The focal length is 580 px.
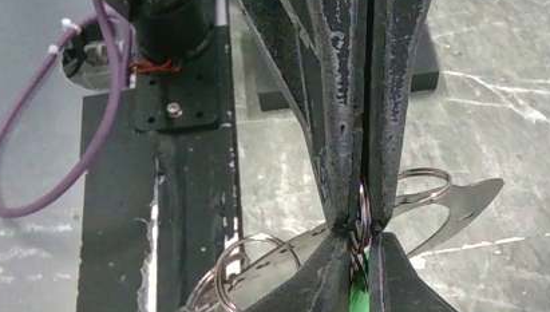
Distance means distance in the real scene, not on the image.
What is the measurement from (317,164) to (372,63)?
31 millimetres

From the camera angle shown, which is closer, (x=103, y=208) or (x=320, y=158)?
(x=320, y=158)

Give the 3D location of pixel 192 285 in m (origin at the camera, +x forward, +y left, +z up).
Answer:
(0.445, 0.059, -0.096)

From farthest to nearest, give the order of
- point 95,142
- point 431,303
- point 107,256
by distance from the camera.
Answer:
point 95,142, point 107,256, point 431,303

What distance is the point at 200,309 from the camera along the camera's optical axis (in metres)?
0.432

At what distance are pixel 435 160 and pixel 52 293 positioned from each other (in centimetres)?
30.9

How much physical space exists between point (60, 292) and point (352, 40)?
1.299 feet

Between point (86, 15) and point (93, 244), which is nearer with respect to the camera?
point (93, 244)

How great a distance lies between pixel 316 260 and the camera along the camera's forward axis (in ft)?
0.394

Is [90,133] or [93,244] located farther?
[90,133]

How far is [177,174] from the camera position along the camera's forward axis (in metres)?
0.494

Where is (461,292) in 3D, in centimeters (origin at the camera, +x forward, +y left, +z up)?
(41.4, -13.8, -10.2)

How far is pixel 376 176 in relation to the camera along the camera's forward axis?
126 mm

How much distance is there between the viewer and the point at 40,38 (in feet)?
1.929

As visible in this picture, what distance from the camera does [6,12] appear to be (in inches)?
23.99

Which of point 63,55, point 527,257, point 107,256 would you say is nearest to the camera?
point 527,257

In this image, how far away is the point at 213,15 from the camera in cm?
57.2

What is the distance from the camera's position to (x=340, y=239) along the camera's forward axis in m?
0.133

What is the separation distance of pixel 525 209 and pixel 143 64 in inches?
13.87

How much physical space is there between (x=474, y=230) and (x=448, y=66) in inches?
6.56

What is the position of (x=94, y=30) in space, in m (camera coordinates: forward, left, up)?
(0.584, 0.164, 0.117)

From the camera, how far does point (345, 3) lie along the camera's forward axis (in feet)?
0.376

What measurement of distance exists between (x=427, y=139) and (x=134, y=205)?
0.244 m
